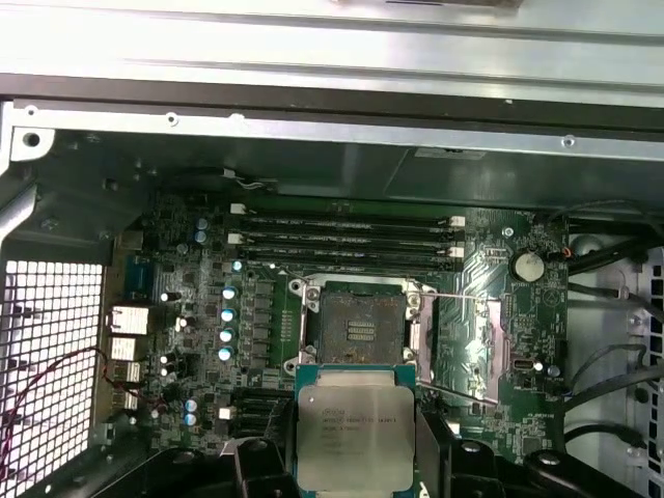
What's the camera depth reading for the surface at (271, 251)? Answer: ~28.9 centimetres
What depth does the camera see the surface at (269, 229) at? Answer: ~28.9 centimetres
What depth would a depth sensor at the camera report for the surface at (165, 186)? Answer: ~27.4 centimetres
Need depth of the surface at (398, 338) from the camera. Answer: ~28.2 centimetres
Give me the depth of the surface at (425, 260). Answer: ~28.5 centimetres
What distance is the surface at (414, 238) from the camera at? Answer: ~28.6 centimetres
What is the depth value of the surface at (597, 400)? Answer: ~29.5 centimetres
